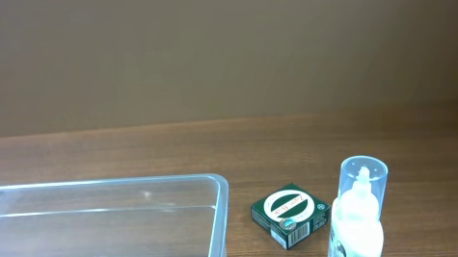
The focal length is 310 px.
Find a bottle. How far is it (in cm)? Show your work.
Location: (356, 230)
Endpoints: (330, 238), (382, 242)
Size in pixels = √((382 - 330)² + (242 - 238)²) = 52 px
Actual size ≈ 3.8 cm
Depth = focal length × actual size / size in pixels = 310 × 3.8 / 52 = 22.7 cm
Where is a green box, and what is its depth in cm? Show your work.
Location: (289, 212)
Endpoints: (266, 230), (315, 196)
Size in pixels = √((315 - 266)² + (230 - 196)²) = 60 px
Actual size ≈ 6.7 cm
Depth = focal length × actual size / size in pixels = 310 × 6.7 / 60 = 34.6 cm
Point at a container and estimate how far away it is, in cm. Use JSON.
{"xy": [140, 224], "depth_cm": 38.2}
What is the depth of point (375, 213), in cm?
21.4
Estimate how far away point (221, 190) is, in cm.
26.1
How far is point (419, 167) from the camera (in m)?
0.434
